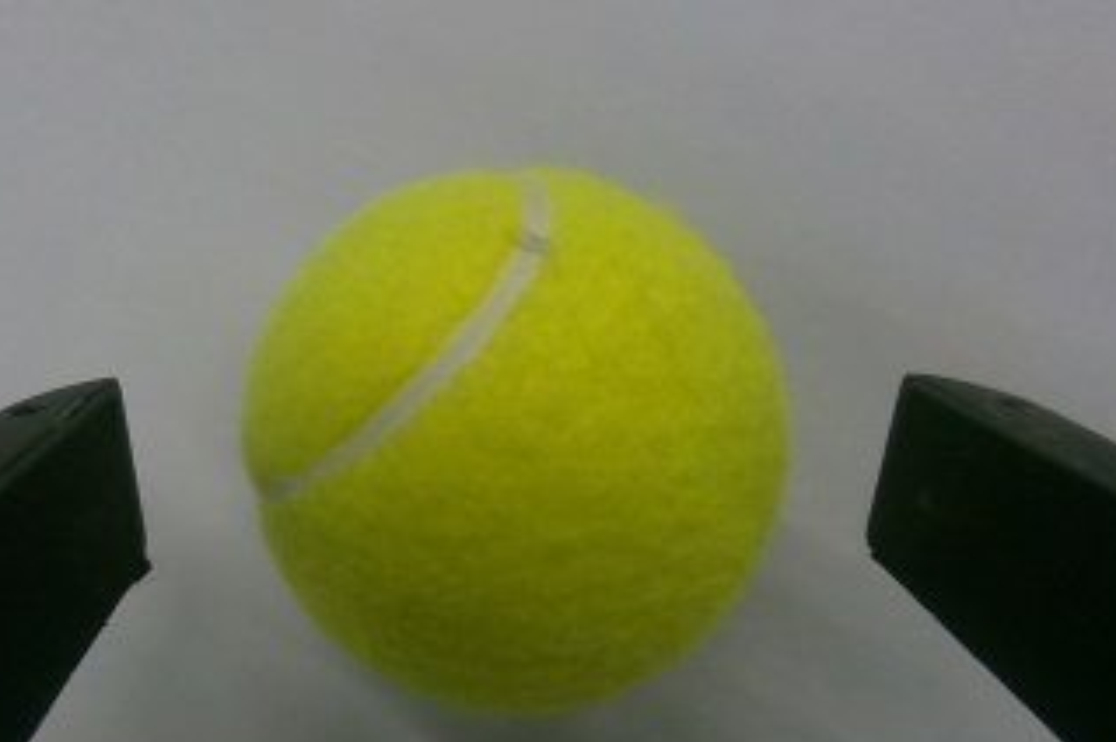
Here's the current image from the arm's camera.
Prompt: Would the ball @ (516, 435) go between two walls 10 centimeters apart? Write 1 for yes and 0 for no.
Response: 1

